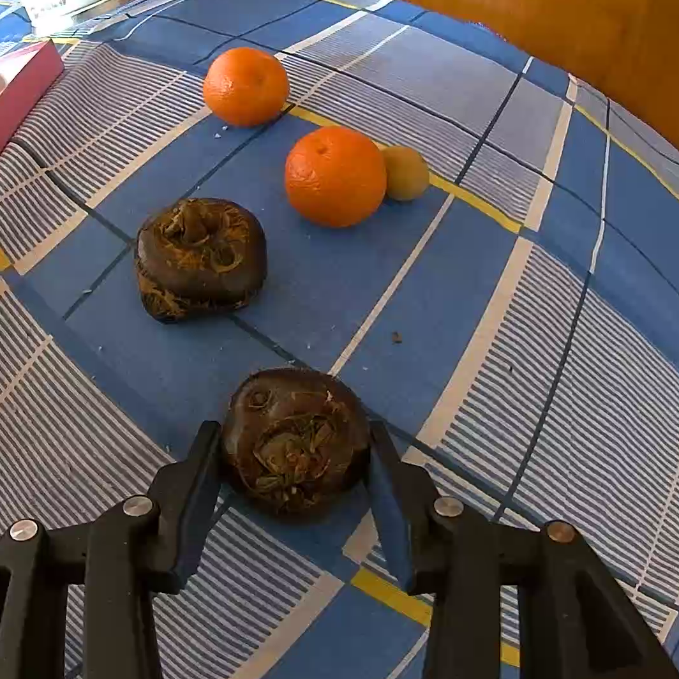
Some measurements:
<question>When the dark brown fruit at x=294, y=429 is moved to the small yellowish fruit at x=408, y=179, does it go right or left in the photo?</question>
<answer>right</answer>
<question>Should the small yellowish fruit at x=408, y=179 go down or up in the frame in order to reach the dark brown fruit at x=294, y=429?</question>
<answer>down</answer>
<question>If the robot picked up the small yellowish fruit at x=408, y=179 and carried it to the dark brown fruit at x=294, y=429, would that object end up farther from the camera or closer to it than where it started?</question>
<answer>closer</answer>
<question>If the fingers spread to 5.4 centimeters, is the dark brown fruit at x=294, y=429 too wide for them? Answer yes or no.</question>
<answer>no</answer>
